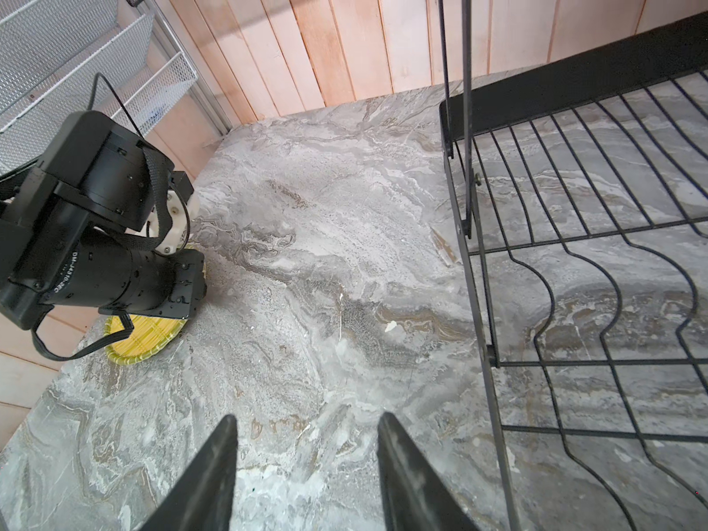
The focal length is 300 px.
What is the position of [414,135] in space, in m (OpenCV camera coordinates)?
(0.079, -0.169, 0.425)

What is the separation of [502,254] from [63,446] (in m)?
0.541

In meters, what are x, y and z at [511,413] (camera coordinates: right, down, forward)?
(0.107, 0.096, 0.229)

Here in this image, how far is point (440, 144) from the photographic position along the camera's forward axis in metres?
0.399

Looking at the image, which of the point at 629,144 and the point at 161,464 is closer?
the point at 161,464

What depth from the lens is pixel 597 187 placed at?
0.300 metres

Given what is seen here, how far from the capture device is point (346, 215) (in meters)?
0.383

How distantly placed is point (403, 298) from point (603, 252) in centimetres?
15.6

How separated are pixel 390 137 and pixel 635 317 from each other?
12.56 inches

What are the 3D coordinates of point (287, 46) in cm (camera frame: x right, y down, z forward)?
(-12.0, -36.8, 51.2)

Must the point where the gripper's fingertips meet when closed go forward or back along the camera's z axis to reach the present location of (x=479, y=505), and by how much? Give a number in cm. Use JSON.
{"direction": "forward", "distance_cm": 11.3}

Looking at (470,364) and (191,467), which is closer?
(191,467)

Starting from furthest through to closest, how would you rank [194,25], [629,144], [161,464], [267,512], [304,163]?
[194,25] → [304,163] → [629,144] → [161,464] → [267,512]

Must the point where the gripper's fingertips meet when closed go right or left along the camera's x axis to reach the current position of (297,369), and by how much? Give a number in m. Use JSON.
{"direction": "left", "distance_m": 0.041}

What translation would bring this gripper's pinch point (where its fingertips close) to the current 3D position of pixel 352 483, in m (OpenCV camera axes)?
(0.014, 0.105, 0.136)

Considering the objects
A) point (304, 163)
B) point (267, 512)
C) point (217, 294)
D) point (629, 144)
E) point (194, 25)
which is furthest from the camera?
point (194, 25)

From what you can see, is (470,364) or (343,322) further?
(343,322)

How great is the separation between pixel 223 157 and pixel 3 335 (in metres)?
0.466

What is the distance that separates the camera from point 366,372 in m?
0.270

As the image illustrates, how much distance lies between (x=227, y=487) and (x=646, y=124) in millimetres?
425

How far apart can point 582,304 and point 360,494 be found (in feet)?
0.694

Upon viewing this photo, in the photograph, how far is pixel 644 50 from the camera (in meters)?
0.294

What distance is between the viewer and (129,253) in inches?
8.49

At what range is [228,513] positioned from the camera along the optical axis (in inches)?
2.38

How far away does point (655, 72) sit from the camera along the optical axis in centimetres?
30.7

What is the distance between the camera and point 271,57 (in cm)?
53.5

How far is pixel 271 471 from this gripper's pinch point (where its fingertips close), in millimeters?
199
